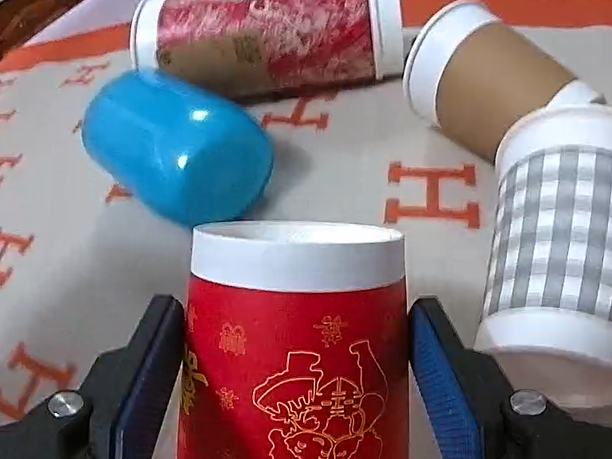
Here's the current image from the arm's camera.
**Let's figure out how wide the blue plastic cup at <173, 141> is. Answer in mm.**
65

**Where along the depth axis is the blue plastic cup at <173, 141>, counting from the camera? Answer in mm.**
225

